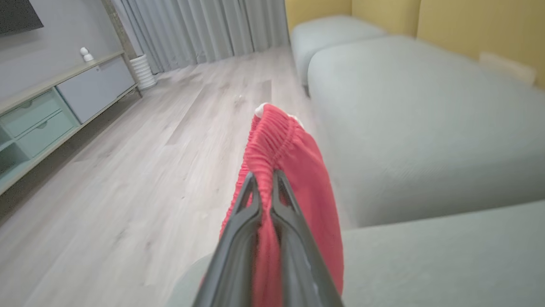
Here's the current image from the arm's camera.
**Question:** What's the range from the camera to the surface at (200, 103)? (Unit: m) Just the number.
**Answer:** 2.08

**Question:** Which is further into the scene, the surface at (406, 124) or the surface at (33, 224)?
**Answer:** surface at (33, 224)

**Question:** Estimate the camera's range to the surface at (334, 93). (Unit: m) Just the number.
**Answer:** 0.89

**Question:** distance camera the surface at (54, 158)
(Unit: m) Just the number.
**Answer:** 1.73

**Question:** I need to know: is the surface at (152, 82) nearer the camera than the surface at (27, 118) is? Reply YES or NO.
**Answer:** NO

